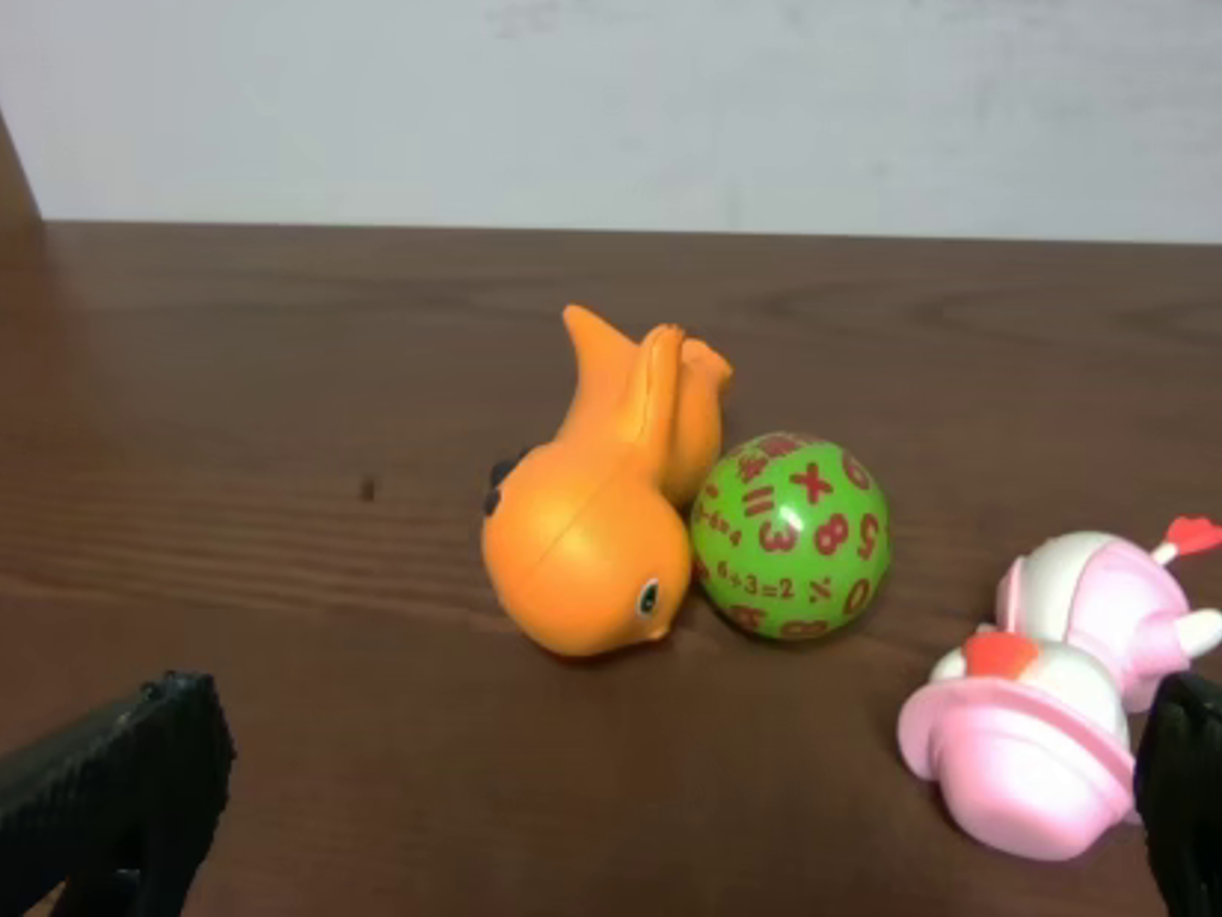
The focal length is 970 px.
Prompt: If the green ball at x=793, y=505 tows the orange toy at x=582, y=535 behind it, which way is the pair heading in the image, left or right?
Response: Right

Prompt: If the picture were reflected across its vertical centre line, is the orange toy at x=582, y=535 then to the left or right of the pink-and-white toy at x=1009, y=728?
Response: Right

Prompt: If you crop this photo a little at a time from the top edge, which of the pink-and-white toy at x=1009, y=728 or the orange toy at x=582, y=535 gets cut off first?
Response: The orange toy

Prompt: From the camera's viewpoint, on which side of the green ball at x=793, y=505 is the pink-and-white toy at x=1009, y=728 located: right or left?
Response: Right

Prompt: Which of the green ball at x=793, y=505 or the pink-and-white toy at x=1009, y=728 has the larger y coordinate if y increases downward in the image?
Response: The pink-and-white toy

